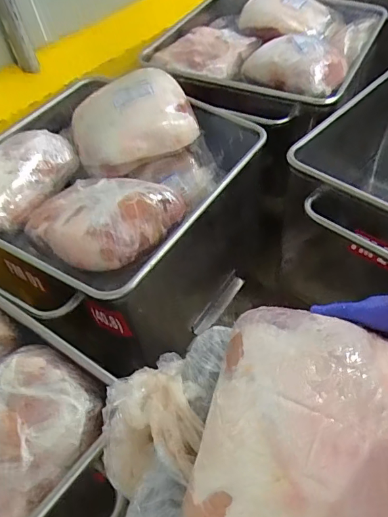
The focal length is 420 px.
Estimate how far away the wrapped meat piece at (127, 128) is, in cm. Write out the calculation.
Opposite edges: (75, 147), (187, 98)
Actual span ≈ 32.6 cm
Apparent span = √((187 - 75)² + (147 - 98)²) = 122 px
Distance = focal length × actual span / apparent span = 420 × 32.6 / 122 = 112.2 cm
